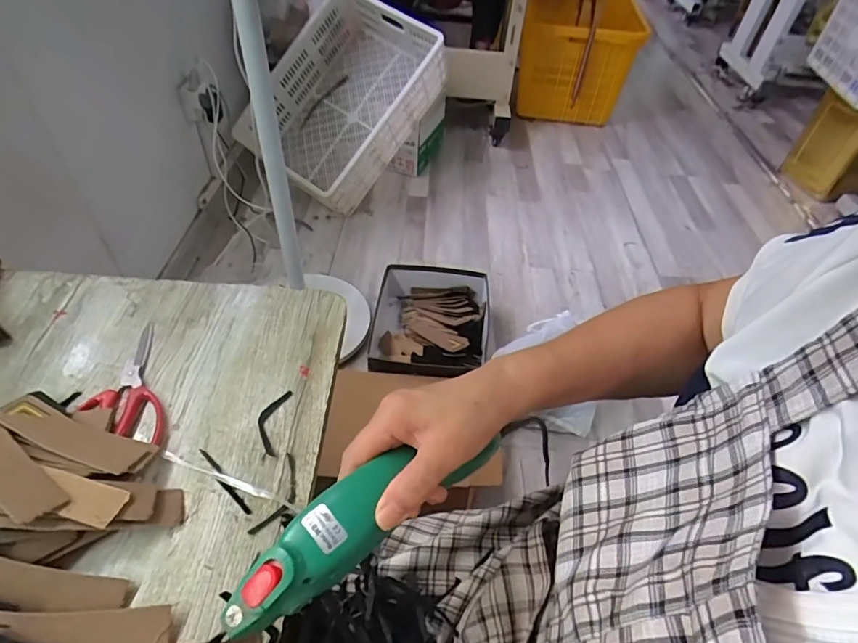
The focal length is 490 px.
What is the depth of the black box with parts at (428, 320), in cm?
125.7
